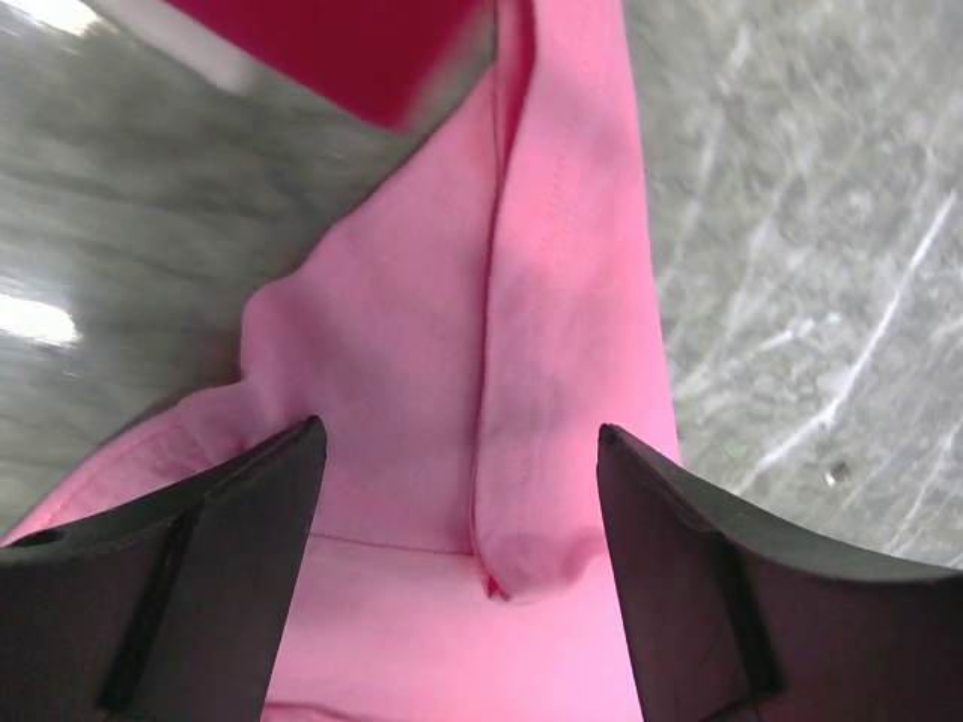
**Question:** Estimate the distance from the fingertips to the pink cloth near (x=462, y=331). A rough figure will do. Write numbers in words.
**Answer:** one inch

